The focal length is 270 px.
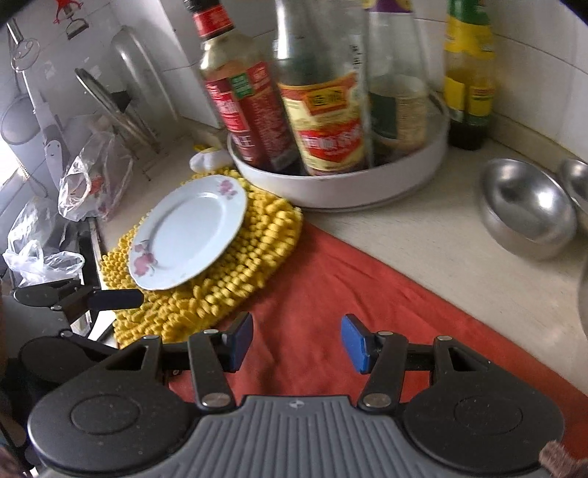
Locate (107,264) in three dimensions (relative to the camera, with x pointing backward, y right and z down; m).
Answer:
(-0.324, -0.265, 0.011)

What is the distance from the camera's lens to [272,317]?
0.243 m

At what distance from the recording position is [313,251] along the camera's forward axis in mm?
273

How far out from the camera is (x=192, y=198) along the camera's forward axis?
35.5 cm

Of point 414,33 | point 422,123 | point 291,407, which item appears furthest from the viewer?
point 422,123

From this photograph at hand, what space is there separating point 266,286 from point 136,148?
0.399 meters

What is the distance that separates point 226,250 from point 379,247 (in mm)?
155

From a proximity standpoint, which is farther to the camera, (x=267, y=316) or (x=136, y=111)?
(x=136, y=111)

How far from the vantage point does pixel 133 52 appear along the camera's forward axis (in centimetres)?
29.2

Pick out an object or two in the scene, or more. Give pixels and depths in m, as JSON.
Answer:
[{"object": "white flowered plate", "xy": [187, 232], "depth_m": 0.321}, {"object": "pale bench", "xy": [459, 254], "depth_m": 0.232}, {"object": "yellow nubby mat", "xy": [235, 265], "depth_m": 0.272}, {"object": "red cloth", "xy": [331, 291], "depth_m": 0.244}, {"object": "round white tray", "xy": [342, 184], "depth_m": 0.251}]

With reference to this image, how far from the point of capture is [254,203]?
0.296 metres

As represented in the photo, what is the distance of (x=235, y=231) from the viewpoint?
0.914 ft

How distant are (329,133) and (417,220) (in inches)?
5.10

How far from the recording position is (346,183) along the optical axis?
9.89 inches

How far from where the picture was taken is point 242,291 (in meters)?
0.253

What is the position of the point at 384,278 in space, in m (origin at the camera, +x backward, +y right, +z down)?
(-0.239, 0.079, 0.020)

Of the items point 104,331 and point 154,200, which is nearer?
point 104,331

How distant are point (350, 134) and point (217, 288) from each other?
7.38 inches
